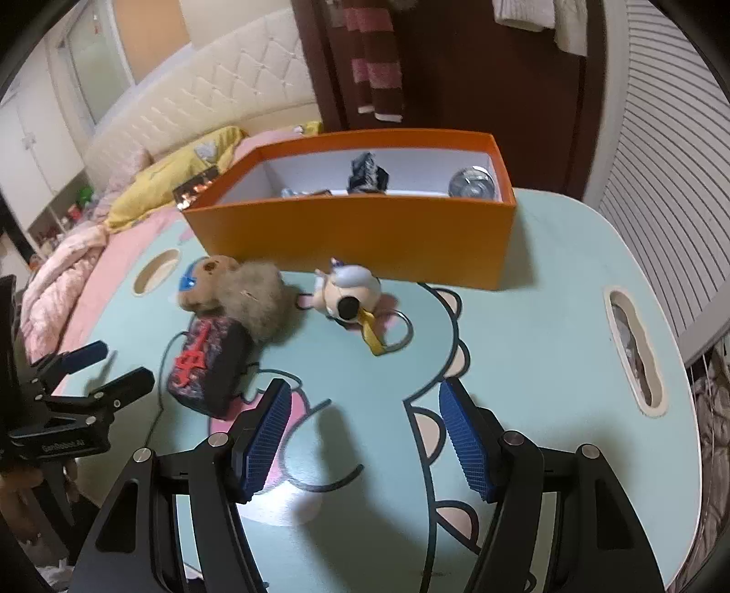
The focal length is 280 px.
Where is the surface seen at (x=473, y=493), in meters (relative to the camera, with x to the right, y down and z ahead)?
(0.049, 0.084, 0.102)

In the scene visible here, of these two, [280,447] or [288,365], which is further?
[288,365]

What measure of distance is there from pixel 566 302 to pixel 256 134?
3.266 ft

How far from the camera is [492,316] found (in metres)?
0.161

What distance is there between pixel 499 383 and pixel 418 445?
0.054 meters

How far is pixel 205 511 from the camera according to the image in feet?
0.146

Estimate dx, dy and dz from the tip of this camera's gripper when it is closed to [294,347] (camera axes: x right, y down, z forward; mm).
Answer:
(-45, -14, 39)

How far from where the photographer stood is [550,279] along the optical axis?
171 millimetres

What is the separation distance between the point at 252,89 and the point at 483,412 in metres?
0.992

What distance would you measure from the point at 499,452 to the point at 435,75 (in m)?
0.785

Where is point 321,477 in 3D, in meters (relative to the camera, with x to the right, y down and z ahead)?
(-0.021, 0.081, 0.118)

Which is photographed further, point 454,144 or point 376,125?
point 376,125

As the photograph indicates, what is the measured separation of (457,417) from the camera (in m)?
0.093

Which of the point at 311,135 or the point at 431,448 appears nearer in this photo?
the point at 431,448

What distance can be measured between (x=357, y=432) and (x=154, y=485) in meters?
0.098

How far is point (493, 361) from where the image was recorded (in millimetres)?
143

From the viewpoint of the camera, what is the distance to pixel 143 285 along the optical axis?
0.271 m

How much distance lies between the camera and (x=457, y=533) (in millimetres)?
91

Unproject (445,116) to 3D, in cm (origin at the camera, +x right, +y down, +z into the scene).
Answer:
(21.2, -52.1, 59.8)

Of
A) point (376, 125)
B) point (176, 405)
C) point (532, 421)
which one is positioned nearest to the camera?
point (532, 421)

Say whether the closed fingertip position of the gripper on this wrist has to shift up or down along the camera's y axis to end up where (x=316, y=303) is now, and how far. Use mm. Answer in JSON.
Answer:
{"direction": "up", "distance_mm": 41}

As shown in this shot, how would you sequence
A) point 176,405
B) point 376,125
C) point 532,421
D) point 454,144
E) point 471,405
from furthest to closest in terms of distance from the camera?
point 376,125, point 454,144, point 176,405, point 532,421, point 471,405

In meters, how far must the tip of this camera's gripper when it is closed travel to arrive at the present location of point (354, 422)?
0.022

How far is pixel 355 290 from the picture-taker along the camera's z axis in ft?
0.498

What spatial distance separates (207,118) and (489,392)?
3.774 feet

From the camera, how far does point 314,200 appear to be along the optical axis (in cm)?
14.8

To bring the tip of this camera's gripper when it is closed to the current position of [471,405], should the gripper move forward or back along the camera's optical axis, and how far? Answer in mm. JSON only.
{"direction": "back", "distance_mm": 37}
